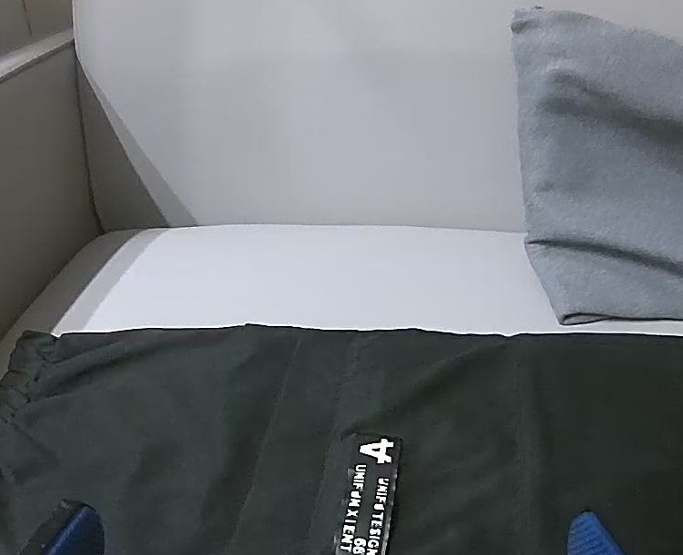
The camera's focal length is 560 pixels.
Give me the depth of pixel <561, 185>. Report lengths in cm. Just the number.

43.1

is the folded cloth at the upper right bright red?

no, it's grey

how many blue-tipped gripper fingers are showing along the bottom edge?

There are two, one on the left and one on the right.

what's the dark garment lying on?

the white sofa seat

